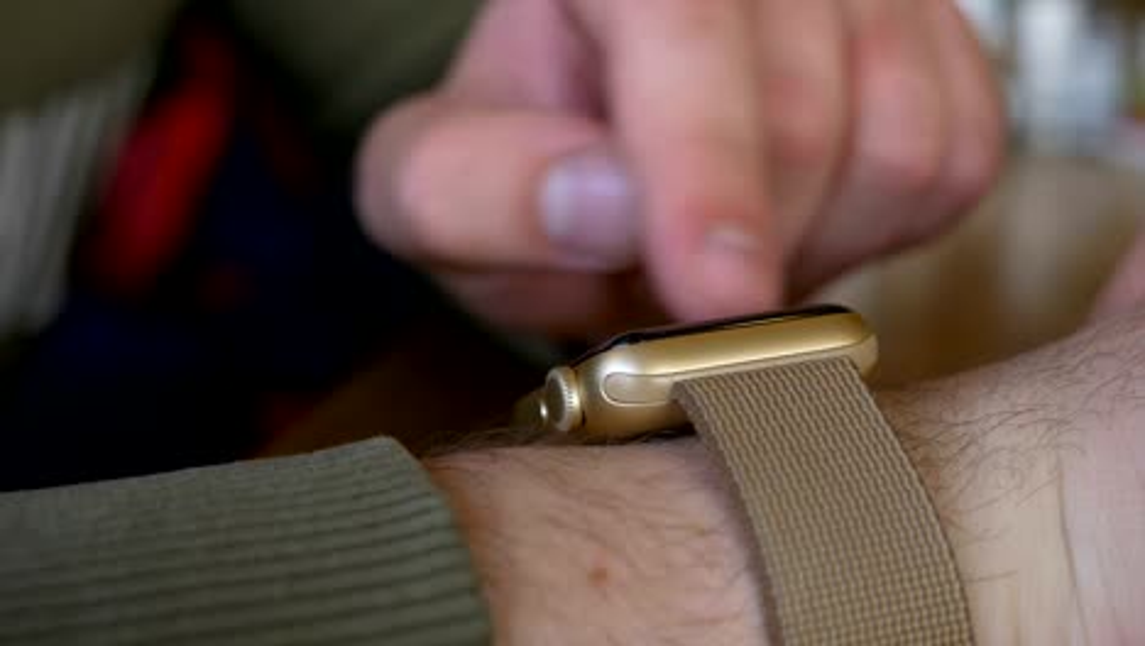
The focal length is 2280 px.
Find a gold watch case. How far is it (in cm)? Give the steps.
Position in the image: (678, 356)
Opposite edges: (515, 414), (864, 321)
Size in the image = √((864 - 515)² + (414 - 321)²) = 361 px
Real size ≈ 3.9 cm
Depth = focal length × real size / size in the image = 2280 × 3.9 / 361 = 24.6 cm
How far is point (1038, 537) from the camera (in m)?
0.242
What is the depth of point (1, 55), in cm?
33.8
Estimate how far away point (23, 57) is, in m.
0.343
